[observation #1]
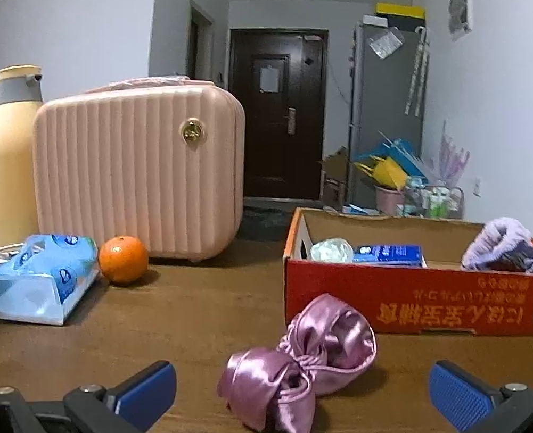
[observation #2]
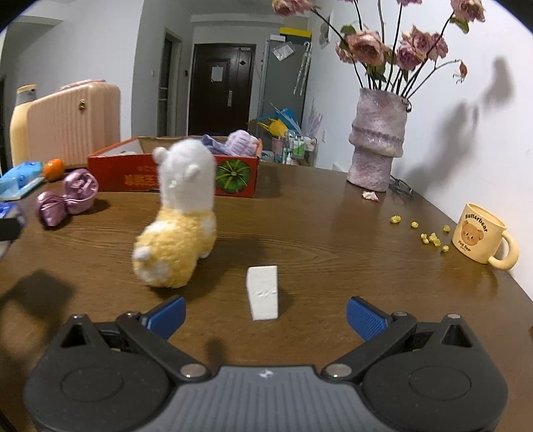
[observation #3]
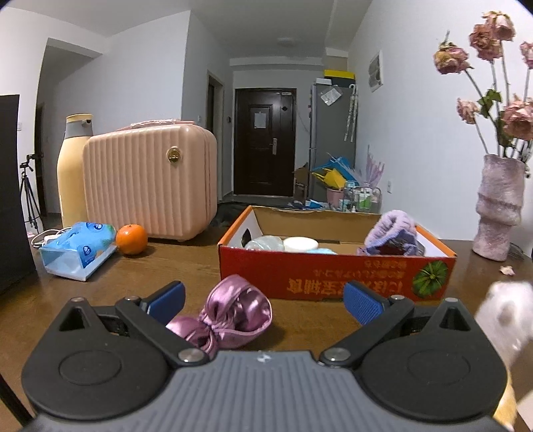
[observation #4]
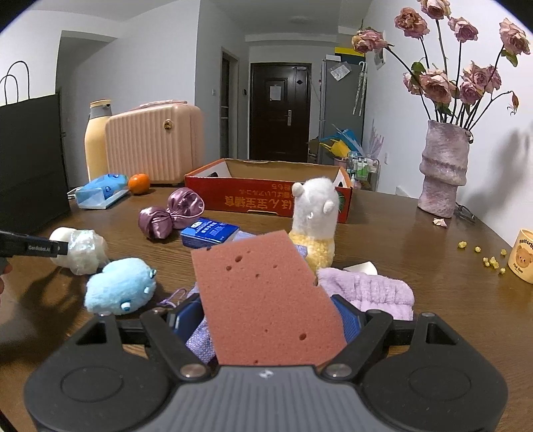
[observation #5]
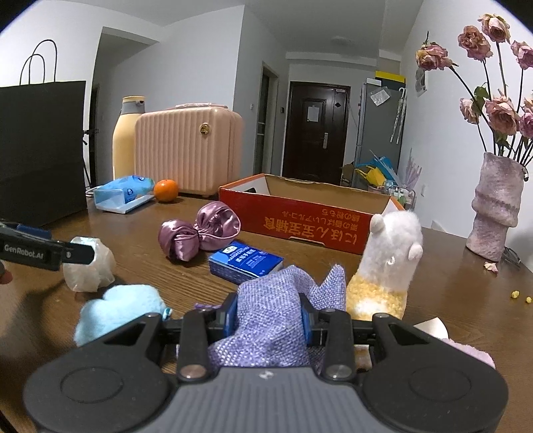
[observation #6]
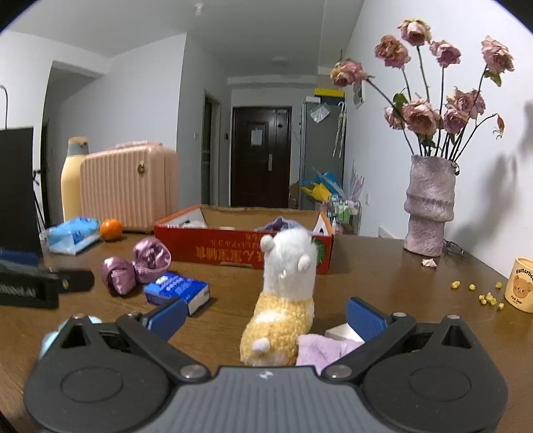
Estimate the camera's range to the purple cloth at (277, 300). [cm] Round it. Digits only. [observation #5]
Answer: 12
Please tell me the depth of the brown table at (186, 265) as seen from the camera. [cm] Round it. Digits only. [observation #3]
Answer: 40
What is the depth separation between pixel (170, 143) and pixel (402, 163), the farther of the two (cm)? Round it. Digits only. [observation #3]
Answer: 106
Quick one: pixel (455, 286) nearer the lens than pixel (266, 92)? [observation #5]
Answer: yes
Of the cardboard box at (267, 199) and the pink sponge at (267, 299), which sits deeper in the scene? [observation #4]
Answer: cardboard box
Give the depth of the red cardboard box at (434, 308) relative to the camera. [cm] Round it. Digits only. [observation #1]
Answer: 34
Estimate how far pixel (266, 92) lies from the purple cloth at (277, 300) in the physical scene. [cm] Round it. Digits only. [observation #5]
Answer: 427
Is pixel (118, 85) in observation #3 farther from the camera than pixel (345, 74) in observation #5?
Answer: no
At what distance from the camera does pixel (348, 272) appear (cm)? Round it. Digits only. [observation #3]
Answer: 29
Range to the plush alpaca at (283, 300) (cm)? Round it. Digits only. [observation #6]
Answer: 22
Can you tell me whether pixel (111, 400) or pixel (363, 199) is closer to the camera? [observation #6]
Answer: pixel (111, 400)
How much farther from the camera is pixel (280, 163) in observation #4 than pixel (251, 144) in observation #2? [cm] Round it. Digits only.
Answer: 16
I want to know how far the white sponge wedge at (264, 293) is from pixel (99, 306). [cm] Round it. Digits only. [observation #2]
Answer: 15
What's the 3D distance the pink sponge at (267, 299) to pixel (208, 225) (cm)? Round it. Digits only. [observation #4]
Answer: 26
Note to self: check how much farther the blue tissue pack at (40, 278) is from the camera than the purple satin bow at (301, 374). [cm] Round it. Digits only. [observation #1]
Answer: 11
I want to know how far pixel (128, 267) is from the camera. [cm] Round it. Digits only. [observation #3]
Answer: 37
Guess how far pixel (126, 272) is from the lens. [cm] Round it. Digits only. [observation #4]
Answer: 24
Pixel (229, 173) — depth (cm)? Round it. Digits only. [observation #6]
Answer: 487
